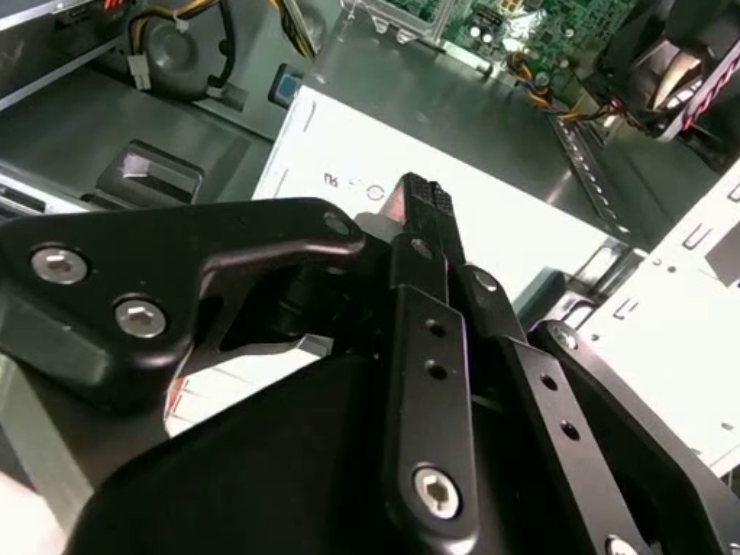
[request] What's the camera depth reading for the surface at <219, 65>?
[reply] About 33.8 cm
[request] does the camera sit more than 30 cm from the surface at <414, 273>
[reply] Nope
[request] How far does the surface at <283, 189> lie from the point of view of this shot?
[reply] About 21.5 cm
